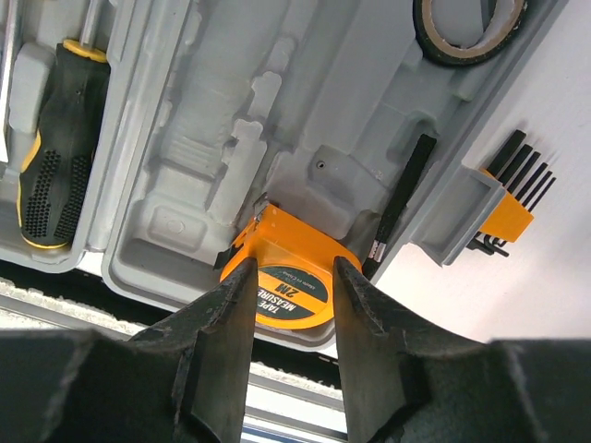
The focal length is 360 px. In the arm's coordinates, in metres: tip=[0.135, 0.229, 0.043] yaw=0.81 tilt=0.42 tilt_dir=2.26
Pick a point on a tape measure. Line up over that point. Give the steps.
Tape measure: at (294, 254)
Going straight down, the gripper lands at: (293, 261)
Error right in the picture ≈ 0.000 m
Error up in the picture ≈ 0.003 m
Picture right, in the arm's axes = (cos(yaw), sin(yaw)) = (cos(0.81), sin(0.81)) = (0.689, 0.724)
Picture up, in the arm's axes = (-sin(yaw), cos(yaw)) = (-0.724, 0.689)
Move = error right × picture right + error up × picture up = 0.000 × (0.689, 0.724) + 0.003 × (-0.724, 0.689) = (-0.002, 0.002) m
New position = tip + move = (0.135, 0.229) + (-0.002, 0.002) = (0.133, 0.231) m
Length of the move = √((-0.002)² + 0.002²) = 0.003 m
Lined up before moving (within 0.02 m)? 0.003 < 0.02, so yes
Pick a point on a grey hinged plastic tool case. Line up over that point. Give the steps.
Grey hinged plastic tool case: at (302, 101)
Going straight down, the gripper lands at: (293, 261)
Error right in the picture ≈ 0.004 m
Error up in the picture ≈ 0.059 m
Picture right, in the arm's axes = (cos(yaw), sin(yaw)) = (cos(0.81), sin(0.81)) = (0.689, 0.724)
Picture up, in the arm's axes = (-sin(yaw), cos(yaw)) = (-0.724, 0.689)
Move = error right × picture right + error up × picture up = 0.004 × (0.689, 0.724) + 0.059 × (-0.724, 0.689) = (-0.040, 0.044) m
New position = tip + move = (0.135, 0.229) + (-0.040, 0.044) = (0.095, 0.273) m
Length of the move = √((-0.040)² + 0.044²) = 0.059 m
Lined up before moving (within 0.02 m)? 0.059 ≥ 0.02, so no
